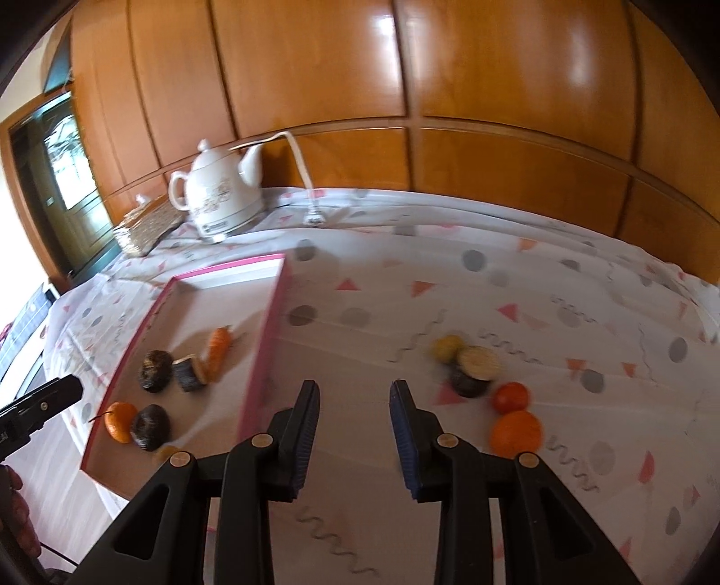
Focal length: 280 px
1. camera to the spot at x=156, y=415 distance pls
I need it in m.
around 0.186 meters
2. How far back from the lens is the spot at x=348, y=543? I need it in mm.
around 132 millimeters
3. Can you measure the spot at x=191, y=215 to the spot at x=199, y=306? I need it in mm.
around 248 millimeters
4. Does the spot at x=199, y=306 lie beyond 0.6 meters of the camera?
nope
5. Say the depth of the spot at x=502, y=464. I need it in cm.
around 6.5 centimeters
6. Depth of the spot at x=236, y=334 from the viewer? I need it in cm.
around 27.6 centimeters
